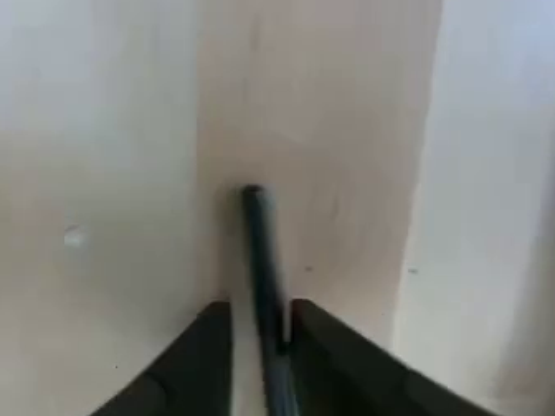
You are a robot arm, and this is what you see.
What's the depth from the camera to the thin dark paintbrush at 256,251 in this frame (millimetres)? Approx. 101 millimetres
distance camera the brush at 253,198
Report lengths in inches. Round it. Approx. 4 inches
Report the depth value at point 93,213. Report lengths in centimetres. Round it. Approx. 9 centimetres
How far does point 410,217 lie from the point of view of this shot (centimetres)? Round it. Approx. 11 centimetres
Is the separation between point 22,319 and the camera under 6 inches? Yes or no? Yes
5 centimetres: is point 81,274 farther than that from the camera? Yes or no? Yes
